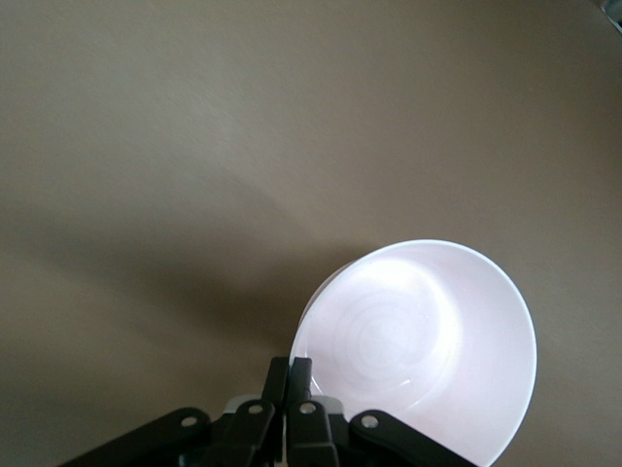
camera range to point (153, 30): 22.6 cm
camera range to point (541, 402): 32.9 cm
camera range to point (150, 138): 23.4 cm
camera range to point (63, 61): 21.8 cm
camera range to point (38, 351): 23.7 cm
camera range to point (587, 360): 33.5 cm
